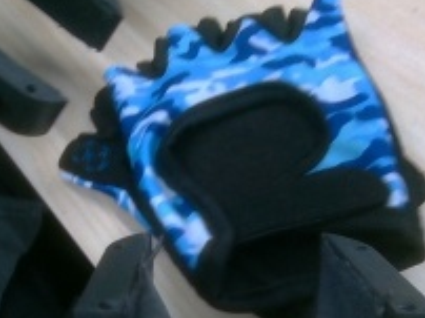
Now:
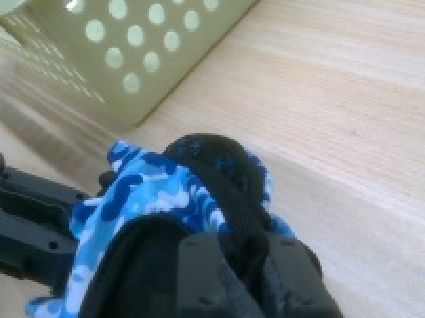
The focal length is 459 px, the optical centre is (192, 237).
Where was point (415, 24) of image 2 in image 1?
out of view
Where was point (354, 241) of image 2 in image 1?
[409, 102]
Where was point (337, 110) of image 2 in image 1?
out of view
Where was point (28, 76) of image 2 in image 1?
out of view
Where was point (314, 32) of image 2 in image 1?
out of view
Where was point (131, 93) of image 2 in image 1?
out of view
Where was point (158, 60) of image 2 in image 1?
out of view
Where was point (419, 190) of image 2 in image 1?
out of view
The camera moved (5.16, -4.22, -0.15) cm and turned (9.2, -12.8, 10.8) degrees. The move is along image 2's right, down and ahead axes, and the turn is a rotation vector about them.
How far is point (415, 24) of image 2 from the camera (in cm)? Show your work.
Same point in image 1: out of view, so can't triangulate
Depth by eye ~ 19.0 cm
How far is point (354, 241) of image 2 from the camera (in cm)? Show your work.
Same point in image 1: (409, 102)
Lens distortion: small
Without the rotation = (409, 102) rotated by (-9.2, 12.8, -10.8) degrees = (511, 115)
Shift in x = 511 - 354 = 157 px
Pixels from centre = 511 - 192 = 319 px
Depth = (focal length * move right - pixels from centre * move ahead) / shift = (459 * 5.16 - 319 * (-0.15)) / 157 = (2368.44 - (-47.85)) / 157 = 2416.29 / 157 = 15.4 cm
